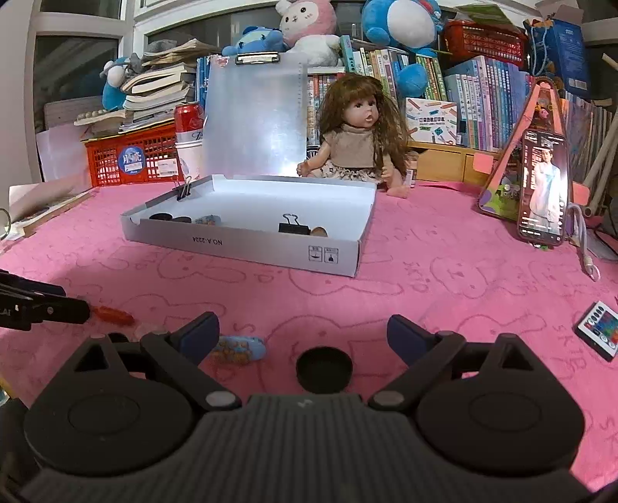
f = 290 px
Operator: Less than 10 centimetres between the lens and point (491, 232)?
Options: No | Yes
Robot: No
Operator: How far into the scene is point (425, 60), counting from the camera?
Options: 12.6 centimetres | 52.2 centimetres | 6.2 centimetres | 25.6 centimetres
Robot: 52.2 centimetres
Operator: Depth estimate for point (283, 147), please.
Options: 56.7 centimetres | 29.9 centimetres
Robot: 56.7 centimetres
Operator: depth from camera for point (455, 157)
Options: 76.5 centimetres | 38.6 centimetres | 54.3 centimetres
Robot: 54.3 centimetres
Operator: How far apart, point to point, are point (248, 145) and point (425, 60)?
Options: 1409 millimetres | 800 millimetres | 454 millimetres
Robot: 454 millimetres
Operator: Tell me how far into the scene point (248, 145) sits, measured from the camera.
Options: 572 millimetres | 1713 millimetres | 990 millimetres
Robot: 572 millimetres
